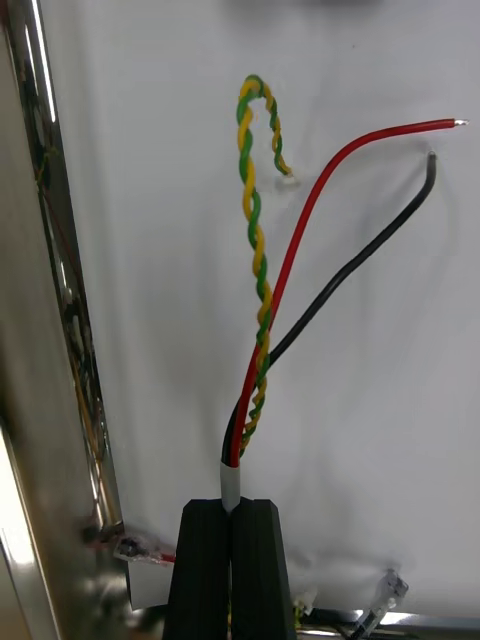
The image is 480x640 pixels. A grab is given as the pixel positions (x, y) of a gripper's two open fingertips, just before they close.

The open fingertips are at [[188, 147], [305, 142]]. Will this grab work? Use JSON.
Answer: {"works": true}

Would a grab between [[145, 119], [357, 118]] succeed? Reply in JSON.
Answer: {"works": true}

